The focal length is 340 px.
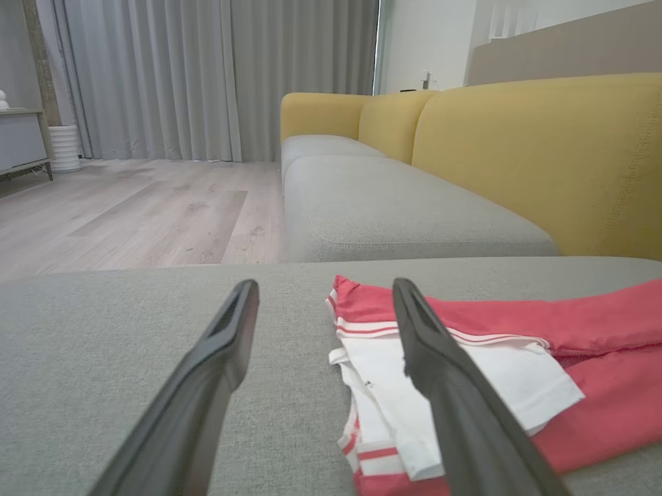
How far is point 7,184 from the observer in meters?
2.263

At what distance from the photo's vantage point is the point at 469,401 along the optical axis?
64mm

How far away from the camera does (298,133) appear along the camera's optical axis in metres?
2.782

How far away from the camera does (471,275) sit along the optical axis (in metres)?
0.423

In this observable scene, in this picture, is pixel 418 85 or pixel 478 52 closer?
pixel 478 52

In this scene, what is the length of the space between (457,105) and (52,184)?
2.658 meters

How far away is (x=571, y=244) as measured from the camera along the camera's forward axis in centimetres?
73.5

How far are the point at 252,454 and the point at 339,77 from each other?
12.387 feet

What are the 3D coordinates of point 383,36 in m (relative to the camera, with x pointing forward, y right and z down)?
(3.211, 0.486, -1.981)

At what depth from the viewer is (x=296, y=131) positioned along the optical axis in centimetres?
277.9

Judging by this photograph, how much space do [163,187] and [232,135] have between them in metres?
1.344

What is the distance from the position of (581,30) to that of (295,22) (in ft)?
9.348

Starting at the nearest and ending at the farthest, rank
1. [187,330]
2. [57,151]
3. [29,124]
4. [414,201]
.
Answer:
[187,330]
[414,201]
[29,124]
[57,151]

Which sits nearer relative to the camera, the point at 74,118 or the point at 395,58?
the point at 395,58

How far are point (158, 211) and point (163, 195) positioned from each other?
0.398m

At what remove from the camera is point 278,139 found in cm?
358.7

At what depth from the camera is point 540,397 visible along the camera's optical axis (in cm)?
20.2

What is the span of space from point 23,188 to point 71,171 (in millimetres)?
641

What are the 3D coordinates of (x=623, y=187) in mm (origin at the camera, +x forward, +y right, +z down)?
(648, 563, -117)

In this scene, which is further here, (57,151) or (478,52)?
(57,151)

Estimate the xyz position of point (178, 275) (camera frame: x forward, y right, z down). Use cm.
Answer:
(40.1, -18.4, 3.4)

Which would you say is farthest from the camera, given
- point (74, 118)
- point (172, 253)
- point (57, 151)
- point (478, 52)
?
point (74, 118)

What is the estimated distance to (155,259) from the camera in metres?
1.279
